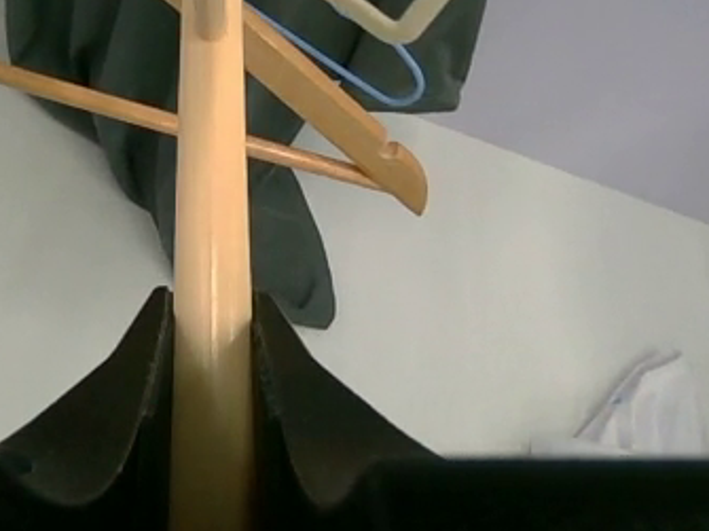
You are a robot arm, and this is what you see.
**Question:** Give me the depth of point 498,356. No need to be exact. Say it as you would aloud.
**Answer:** Eighty centimetres.

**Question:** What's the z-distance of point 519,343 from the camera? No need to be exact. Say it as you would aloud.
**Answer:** Eighty-two centimetres.

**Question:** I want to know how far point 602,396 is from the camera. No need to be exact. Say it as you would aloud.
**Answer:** Eighty-three centimetres.

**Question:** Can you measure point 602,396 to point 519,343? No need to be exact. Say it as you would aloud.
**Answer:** Nine centimetres.

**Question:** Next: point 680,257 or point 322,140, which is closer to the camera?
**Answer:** Point 322,140.

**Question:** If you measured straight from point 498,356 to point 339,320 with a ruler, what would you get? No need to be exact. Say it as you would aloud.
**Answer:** Sixteen centimetres.

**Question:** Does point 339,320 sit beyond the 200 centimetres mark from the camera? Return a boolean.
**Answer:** False

